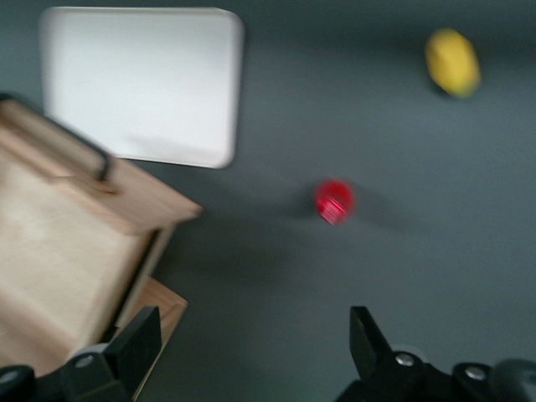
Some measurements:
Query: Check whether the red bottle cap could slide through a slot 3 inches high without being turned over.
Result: nope
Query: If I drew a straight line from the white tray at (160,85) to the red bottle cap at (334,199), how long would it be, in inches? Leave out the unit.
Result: 15.6
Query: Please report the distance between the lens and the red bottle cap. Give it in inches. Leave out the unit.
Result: 16.0
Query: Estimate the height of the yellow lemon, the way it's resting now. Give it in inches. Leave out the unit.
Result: 2.0
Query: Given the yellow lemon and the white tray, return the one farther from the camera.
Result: white tray
